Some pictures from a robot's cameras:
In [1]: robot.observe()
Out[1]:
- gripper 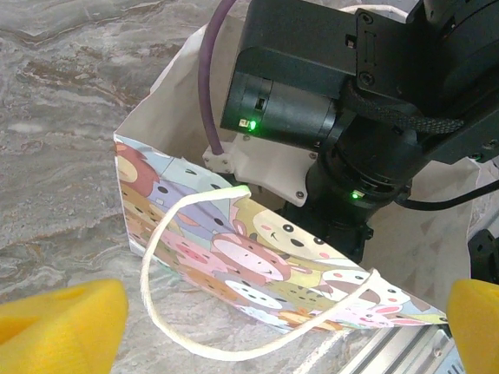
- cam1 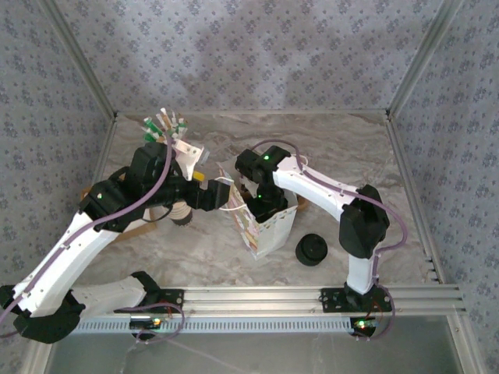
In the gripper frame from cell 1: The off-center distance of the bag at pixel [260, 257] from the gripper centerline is 0.6 in left.
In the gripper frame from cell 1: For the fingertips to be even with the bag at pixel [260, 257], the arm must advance 4.3 in.
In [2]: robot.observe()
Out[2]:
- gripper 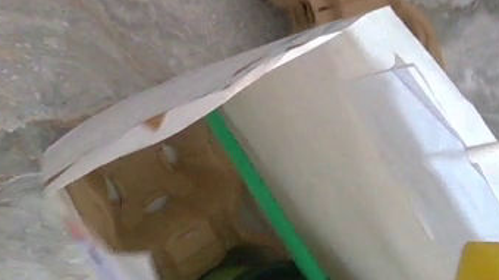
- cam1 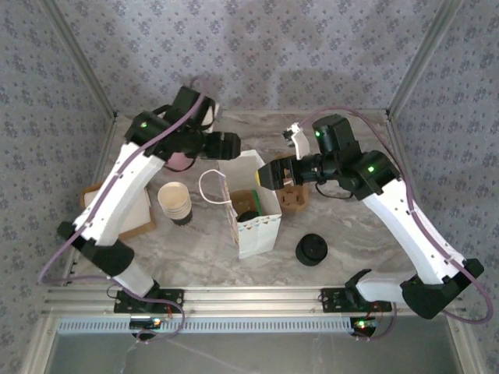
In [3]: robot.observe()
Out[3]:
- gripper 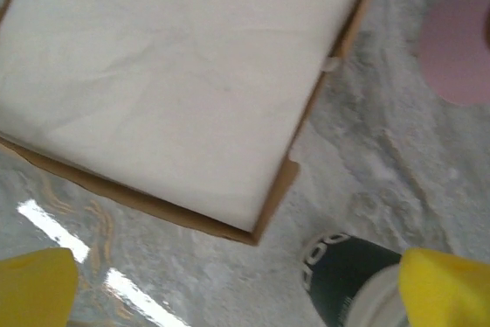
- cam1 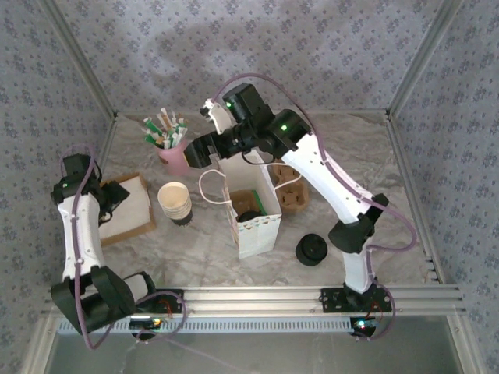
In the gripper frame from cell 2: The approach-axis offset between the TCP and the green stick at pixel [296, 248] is 6.6 in.
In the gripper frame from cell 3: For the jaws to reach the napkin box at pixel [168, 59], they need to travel 1.8 in left, 0.8 in up and 6.2 in forward.
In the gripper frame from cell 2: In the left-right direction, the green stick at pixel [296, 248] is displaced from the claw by 1.8 in right.
